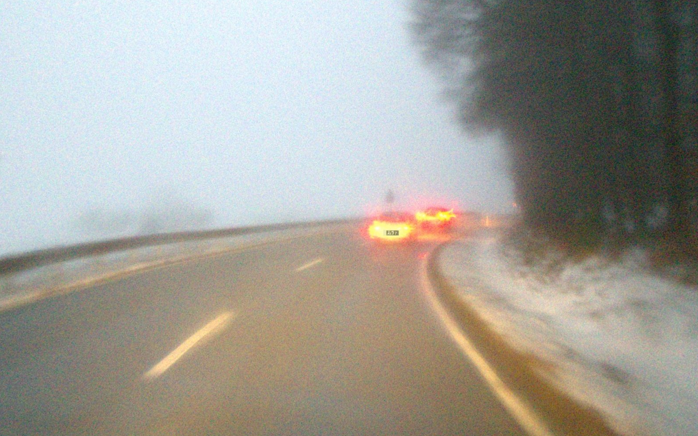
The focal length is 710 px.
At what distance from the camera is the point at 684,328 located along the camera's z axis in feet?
30.8

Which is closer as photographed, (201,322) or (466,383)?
(466,383)

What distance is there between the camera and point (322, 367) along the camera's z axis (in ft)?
23.5

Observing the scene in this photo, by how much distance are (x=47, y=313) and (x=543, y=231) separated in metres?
20.0

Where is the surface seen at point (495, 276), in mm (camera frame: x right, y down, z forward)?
(3980, 1503, 19515)

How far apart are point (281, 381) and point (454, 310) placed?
5.54m

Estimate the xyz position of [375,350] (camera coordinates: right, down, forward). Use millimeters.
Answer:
(297, 1416, 8026)

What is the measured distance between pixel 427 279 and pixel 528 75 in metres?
11.7

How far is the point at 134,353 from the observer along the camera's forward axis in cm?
754

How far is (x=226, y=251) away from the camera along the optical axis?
23984 millimetres

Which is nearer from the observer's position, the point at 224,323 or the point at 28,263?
the point at 224,323

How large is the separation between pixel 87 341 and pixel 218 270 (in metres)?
9.22

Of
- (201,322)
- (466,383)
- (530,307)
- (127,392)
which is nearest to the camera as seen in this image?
(127,392)

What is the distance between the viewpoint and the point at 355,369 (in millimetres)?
7093

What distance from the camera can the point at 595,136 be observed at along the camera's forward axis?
19688mm

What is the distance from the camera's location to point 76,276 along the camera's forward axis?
48.7 feet

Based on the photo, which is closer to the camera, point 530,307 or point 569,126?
point 530,307

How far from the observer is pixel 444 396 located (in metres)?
6.18

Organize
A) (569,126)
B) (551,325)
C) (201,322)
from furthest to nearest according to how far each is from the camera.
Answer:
(569,126) → (551,325) → (201,322)

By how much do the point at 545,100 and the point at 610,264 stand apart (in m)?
6.85

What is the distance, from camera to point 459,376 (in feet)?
22.7

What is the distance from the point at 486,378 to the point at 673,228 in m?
8.93

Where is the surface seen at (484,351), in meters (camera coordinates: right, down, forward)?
(1.53, 1.44, 8.12)
